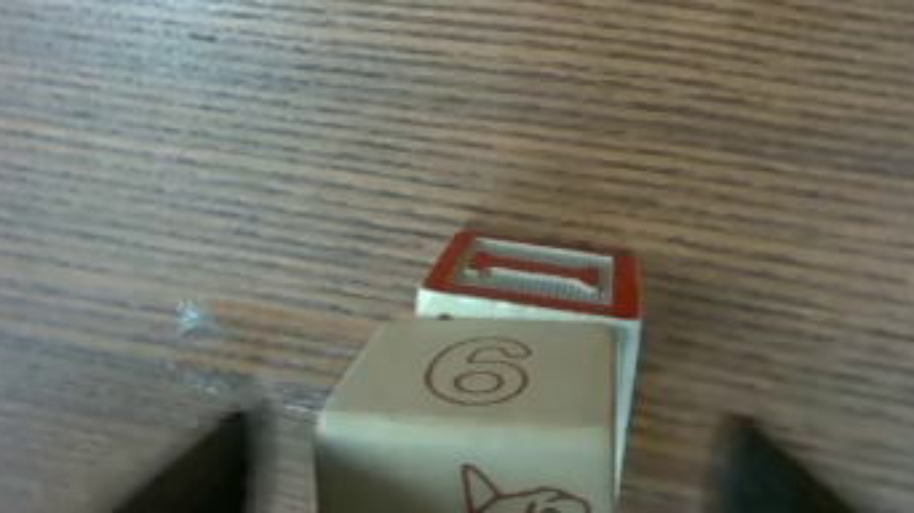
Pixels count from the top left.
tool tip to the tower at (x=474, y=442) (cm) ... 1.0
